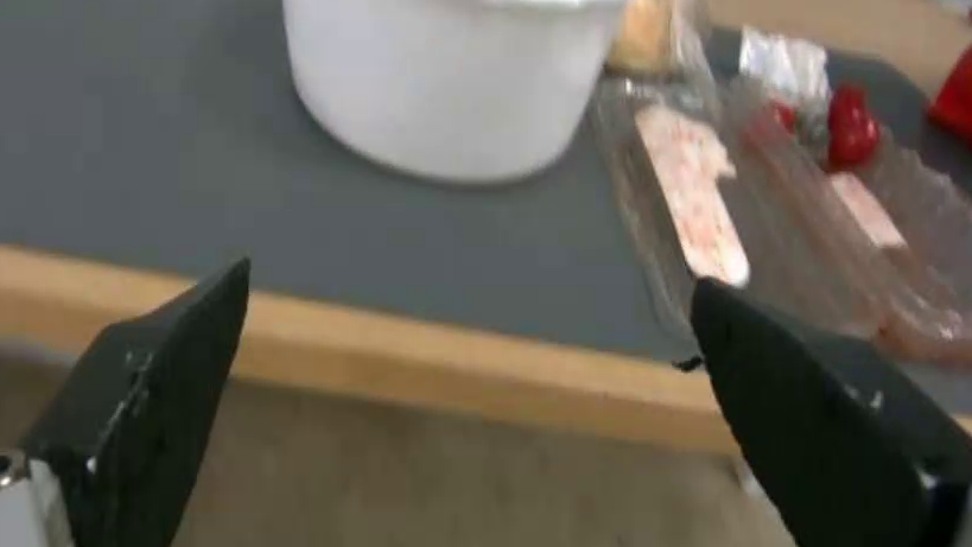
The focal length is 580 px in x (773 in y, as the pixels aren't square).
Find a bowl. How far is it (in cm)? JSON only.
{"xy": [456, 14], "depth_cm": 25.8}
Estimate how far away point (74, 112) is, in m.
0.312
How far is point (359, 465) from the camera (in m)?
1.110
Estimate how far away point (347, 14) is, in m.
0.273
